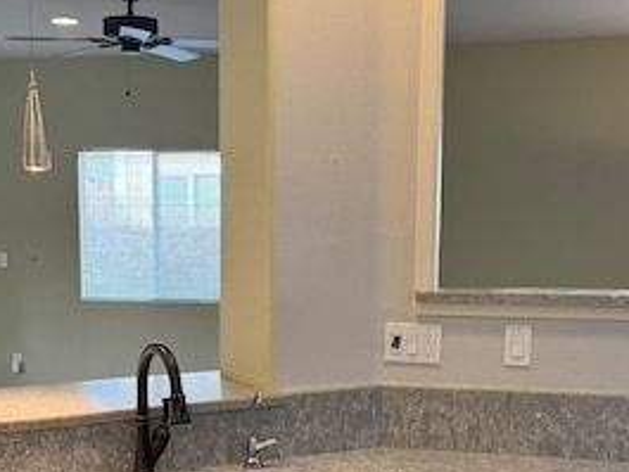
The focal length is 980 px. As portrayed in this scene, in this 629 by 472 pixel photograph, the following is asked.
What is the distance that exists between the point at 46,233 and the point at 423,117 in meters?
5.62

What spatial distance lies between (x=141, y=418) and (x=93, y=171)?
223 inches

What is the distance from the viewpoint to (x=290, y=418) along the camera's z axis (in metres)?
2.62

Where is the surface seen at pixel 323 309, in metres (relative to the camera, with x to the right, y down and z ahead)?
(0.02, 0.20, 2.68)

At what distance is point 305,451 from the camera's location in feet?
8.65

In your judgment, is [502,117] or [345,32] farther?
[502,117]

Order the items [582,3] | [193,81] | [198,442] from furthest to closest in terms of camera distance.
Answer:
[193,81], [582,3], [198,442]

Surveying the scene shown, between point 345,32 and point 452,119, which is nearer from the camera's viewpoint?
point 345,32

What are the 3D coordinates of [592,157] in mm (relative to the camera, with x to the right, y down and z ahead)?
(1734, -477, 6342)

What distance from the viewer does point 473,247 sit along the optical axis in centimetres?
624

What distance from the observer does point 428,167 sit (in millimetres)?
2733

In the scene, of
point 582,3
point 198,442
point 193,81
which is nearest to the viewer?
point 198,442

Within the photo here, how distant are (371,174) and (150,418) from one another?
91 cm

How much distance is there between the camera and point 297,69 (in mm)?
2622

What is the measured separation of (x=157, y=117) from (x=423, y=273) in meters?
5.20

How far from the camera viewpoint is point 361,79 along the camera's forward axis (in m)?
2.72

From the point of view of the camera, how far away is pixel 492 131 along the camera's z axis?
640 centimetres

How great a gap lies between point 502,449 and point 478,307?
1.31 ft

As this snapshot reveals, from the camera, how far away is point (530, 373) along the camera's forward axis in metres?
2.71

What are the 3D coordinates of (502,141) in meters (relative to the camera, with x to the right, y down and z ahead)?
(1.18, -0.59, 6.39)

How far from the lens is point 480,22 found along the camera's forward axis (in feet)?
19.2

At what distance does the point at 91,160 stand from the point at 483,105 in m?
3.13
